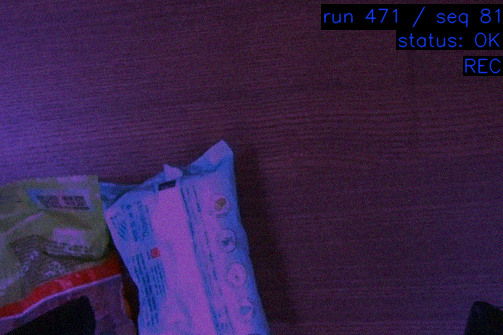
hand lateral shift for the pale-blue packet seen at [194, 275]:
4.6 centimeters left.
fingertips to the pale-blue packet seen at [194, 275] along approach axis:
9.3 centimeters.
